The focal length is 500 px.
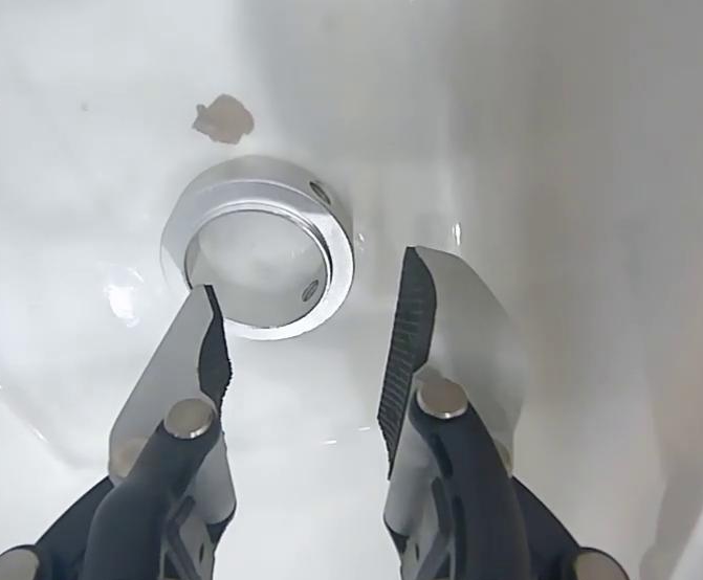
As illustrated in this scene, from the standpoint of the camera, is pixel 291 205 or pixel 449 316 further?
pixel 291 205

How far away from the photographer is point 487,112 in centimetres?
12.2

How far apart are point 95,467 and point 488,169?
0.646 feet

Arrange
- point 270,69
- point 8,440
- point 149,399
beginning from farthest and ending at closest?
point 8,440 > point 270,69 > point 149,399

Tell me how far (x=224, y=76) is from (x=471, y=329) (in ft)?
0.265

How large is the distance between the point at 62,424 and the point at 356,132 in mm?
162

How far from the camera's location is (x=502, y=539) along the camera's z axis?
68 mm

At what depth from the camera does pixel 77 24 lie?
10.7 centimetres

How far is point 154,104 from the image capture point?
11.9 cm

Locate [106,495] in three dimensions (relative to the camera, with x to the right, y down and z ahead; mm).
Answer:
(-37, 31, 76)

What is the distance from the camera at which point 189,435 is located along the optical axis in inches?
3.26

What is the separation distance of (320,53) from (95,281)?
3.82 inches

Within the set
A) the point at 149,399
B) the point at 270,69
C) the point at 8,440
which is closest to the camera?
the point at 149,399

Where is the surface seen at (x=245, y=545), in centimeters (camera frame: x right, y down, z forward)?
(-5.4, 12.9, 25.6)

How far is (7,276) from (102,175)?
0.168ft

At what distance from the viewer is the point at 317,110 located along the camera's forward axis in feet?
0.397

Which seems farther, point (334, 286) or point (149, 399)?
point (334, 286)

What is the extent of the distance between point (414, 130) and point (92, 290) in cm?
10.9

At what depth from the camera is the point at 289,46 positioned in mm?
111

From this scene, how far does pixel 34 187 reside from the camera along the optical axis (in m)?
0.131

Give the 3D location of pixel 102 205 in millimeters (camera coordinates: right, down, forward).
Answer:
(-70, -23, 136)

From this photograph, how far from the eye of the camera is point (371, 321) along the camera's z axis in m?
0.165

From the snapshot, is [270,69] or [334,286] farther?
[334,286]
